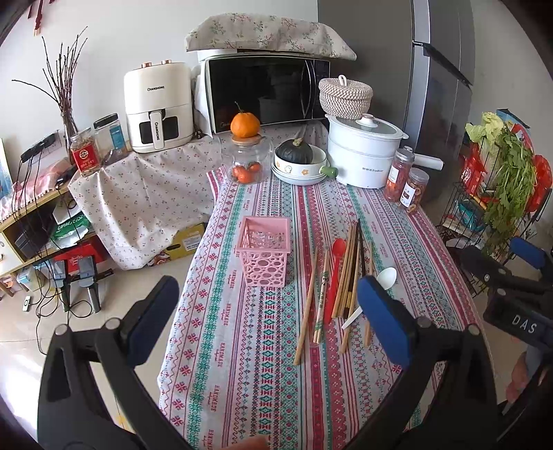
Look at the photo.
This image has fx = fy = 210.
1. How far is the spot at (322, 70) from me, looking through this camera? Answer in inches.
That's 24.1 in.
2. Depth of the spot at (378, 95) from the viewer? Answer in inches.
Looks like 25.7 in.
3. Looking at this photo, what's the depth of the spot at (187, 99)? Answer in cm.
Around 57.9 cm.
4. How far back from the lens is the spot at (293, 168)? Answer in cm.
About 54.3 cm from the camera.
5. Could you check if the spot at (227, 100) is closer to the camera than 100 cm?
Yes
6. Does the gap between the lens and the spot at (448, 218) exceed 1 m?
No
